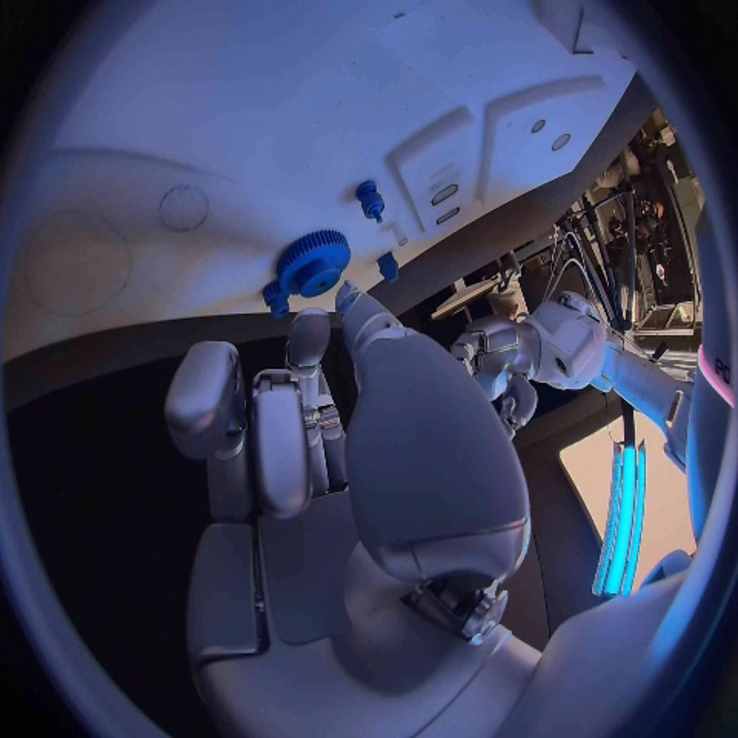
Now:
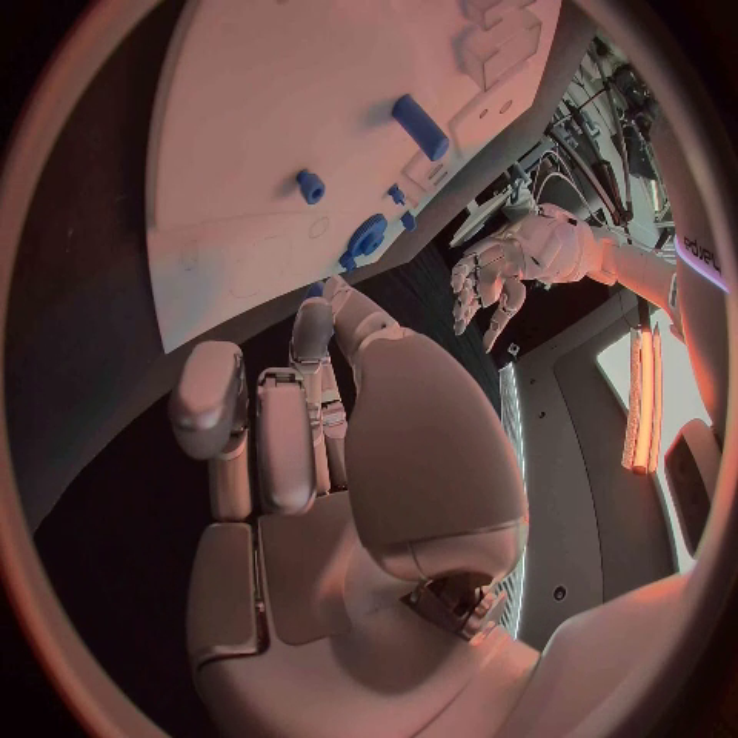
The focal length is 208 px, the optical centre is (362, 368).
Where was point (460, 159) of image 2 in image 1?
[479, 202]
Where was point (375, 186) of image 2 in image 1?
[329, 161]
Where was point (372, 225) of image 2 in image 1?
[322, 245]
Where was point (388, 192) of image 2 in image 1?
[356, 191]
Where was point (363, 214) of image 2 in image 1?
[304, 218]
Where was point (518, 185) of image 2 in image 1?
[509, 275]
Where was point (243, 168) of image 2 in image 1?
out of view
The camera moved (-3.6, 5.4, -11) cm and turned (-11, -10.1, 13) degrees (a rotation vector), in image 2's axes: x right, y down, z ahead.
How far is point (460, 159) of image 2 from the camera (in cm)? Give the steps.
In image 1: (479, 202)
Lens distortion: too large to triangulate
Estimated depth ≈ 21.9 cm
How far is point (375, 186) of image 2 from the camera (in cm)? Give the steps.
In image 1: (329, 161)
Lens distortion: too large to triangulate
Estimated depth ≈ 17.8 cm
